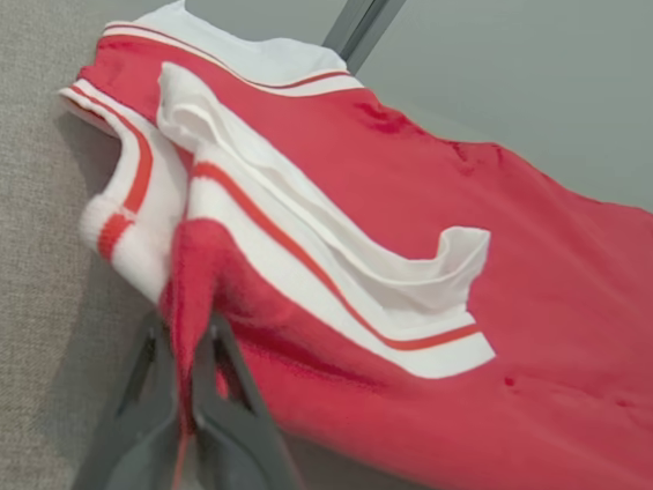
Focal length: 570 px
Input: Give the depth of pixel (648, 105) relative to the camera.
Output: 33.3 in
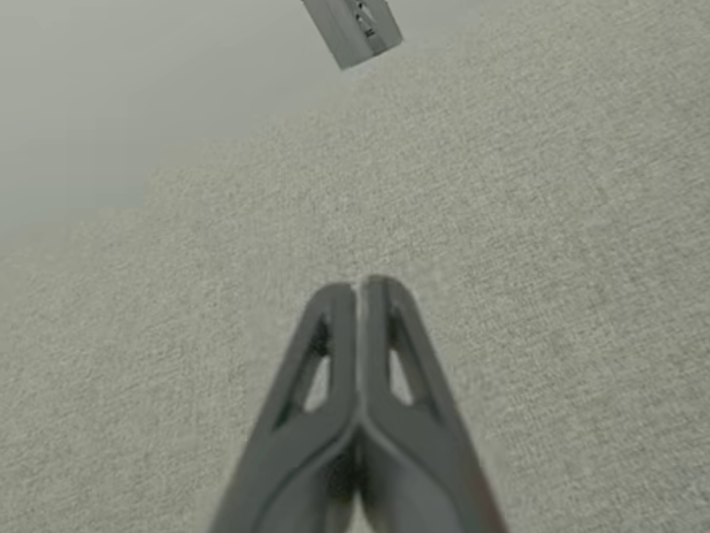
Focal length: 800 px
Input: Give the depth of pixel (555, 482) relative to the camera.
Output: 7.6 in
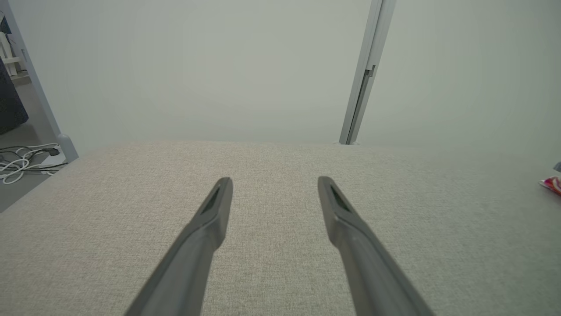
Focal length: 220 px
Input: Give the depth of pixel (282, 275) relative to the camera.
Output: 7.8 in
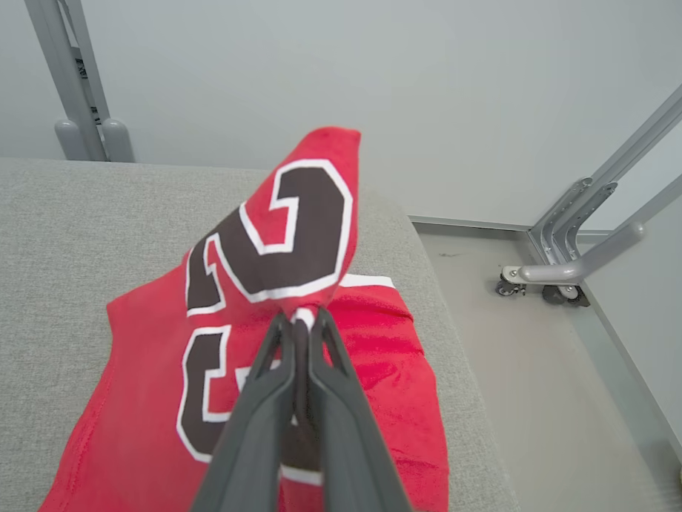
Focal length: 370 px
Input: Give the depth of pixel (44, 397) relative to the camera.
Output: 8.3 in
